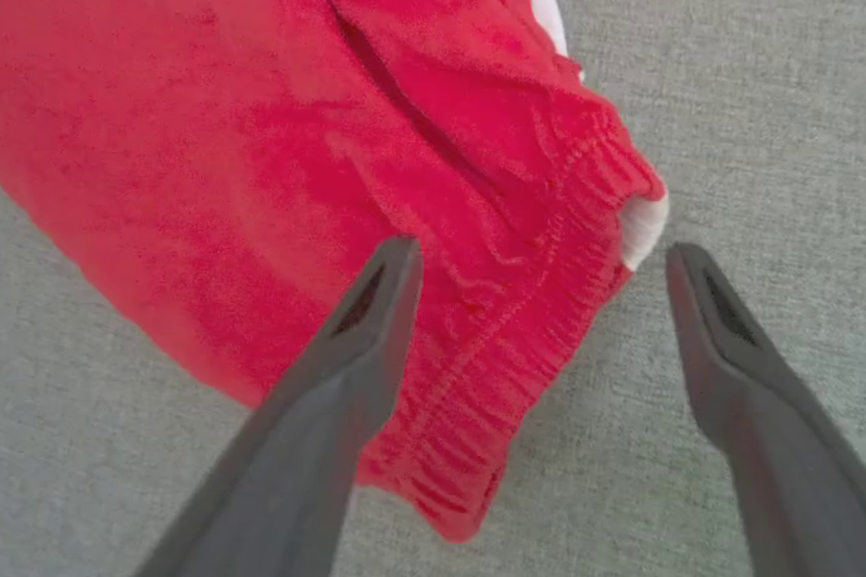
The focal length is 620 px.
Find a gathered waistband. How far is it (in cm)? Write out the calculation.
Position in the image: (520, 314)
Endpoints: (413, 503), (629, 143)
Size in pixels = √((629 − 413)² + (503 − 143)²) = 420 px
Real size ≈ 8.3 cm
Distance = focal length × real size / size in pixels = 620 × 8.3 / 420 = 12.3 cm
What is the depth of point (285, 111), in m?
0.146
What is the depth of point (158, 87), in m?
0.160
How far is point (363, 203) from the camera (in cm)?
13.7
